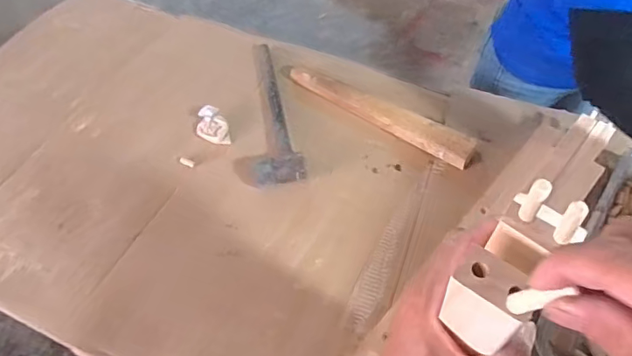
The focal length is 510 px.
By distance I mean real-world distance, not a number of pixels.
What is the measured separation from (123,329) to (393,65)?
1511mm

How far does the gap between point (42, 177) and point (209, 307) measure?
1.251 ft

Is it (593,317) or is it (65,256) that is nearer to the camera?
(593,317)

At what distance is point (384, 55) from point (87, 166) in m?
1.39

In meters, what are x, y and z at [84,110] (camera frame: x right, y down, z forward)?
(-0.407, -0.124, 0.969)

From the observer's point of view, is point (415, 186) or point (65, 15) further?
point (65, 15)

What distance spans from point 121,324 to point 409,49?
161.3cm

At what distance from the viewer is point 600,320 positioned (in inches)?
8.42

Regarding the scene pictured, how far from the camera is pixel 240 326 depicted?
72.5cm

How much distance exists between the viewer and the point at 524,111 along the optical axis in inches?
35.16

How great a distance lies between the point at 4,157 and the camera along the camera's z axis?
0.94 meters

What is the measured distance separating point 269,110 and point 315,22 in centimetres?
135.2

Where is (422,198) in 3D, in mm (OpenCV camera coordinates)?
(171, 32, 785)

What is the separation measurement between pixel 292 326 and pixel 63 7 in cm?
88.6

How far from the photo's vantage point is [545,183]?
0.27m

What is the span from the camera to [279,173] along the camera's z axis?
0.80 meters

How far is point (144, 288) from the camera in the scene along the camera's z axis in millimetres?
780

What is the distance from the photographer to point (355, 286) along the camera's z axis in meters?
0.73

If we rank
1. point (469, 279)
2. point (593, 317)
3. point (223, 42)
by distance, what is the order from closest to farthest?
point (593, 317) → point (469, 279) → point (223, 42)

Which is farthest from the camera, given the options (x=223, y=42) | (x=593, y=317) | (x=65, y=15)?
(x=65, y=15)

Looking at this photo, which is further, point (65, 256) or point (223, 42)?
point (223, 42)

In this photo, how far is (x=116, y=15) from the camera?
1126 millimetres

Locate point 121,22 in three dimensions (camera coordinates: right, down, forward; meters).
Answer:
(-0.399, -0.330, 1.110)
